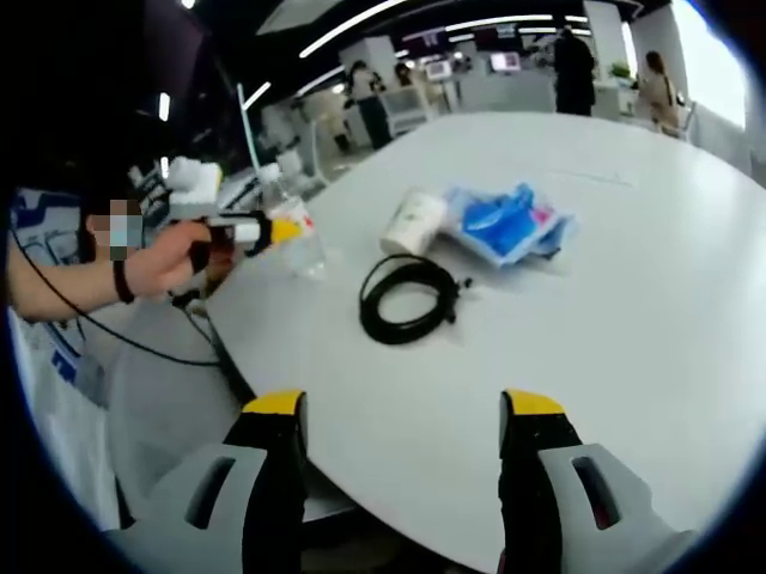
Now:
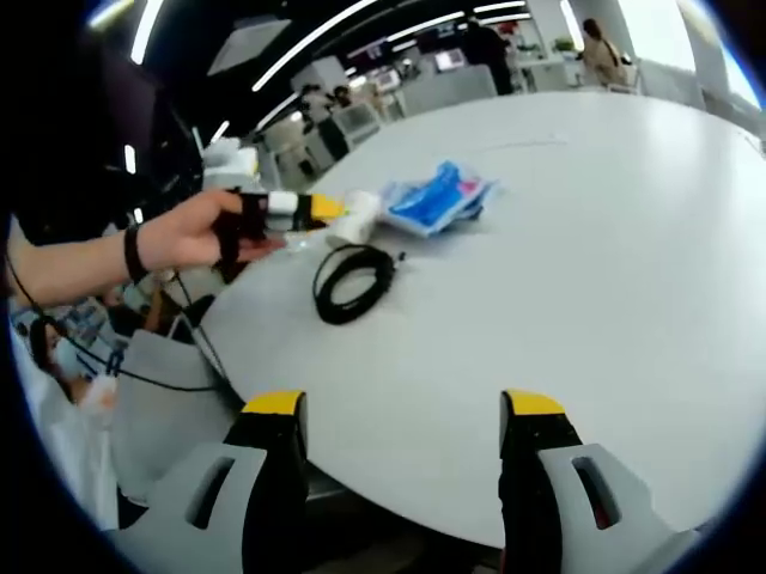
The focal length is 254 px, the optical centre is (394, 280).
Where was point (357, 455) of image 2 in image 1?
[398, 492]
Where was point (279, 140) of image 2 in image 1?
[318, 109]
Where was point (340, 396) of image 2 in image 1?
[384, 428]
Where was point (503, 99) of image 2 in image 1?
[563, 117]
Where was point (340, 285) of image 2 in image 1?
[390, 296]
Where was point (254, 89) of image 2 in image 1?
[301, 55]
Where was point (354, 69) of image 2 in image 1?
[406, 53]
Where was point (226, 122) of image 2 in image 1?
[268, 83]
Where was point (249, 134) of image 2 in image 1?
[288, 99]
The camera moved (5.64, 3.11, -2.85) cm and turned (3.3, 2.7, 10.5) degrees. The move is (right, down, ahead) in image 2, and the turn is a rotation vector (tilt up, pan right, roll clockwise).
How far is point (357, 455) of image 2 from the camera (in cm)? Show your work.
Match in image 1: (398, 492)
Lens distortion: too large to triangulate
Depth: about 16.5 cm
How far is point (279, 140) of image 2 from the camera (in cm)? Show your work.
Match in image 1: (318, 109)
Lens distortion: too large to triangulate
Depth: about 376.7 cm
